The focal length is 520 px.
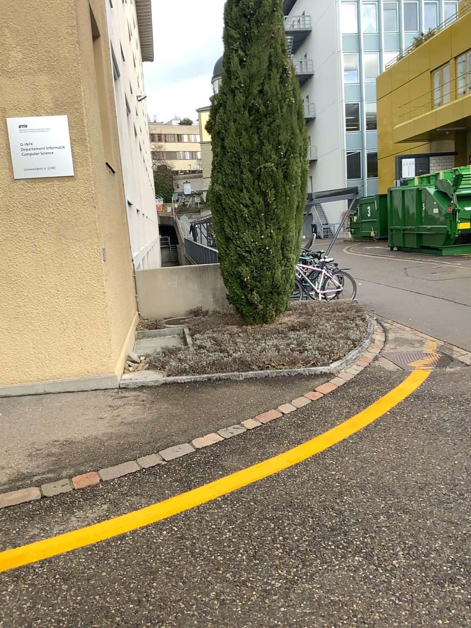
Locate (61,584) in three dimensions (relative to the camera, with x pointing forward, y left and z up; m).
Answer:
(2.28, 0.76, -1.21)

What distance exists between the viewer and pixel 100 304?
4.80m

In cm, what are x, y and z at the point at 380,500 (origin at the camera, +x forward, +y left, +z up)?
(286, -80, -106)

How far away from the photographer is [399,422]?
3.88m

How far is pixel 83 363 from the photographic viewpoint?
4.82m

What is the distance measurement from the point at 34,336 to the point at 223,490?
257 centimetres

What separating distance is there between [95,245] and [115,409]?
1.49 meters

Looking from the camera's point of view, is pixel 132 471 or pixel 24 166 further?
pixel 24 166

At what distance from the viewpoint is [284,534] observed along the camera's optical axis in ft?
8.46

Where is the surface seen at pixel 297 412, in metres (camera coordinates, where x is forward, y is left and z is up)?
(4.18, -0.50, -0.84)

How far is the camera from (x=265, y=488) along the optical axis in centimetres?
304

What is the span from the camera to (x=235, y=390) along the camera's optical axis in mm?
4727

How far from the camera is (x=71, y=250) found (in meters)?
4.65

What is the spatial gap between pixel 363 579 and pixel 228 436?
166 centimetres

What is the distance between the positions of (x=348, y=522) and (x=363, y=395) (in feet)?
6.25

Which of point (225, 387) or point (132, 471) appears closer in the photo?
point (132, 471)

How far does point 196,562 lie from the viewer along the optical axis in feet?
7.86

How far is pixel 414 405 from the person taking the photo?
4180 mm

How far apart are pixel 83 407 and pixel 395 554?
2.83 m

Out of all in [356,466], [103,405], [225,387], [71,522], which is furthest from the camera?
[225,387]

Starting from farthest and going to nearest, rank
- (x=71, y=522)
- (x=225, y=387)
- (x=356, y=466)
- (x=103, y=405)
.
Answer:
(x=225, y=387)
(x=103, y=405)
(x=356, y=466)
(x=71, y=522)

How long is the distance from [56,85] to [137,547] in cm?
379

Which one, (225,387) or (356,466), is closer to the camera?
(356,466)
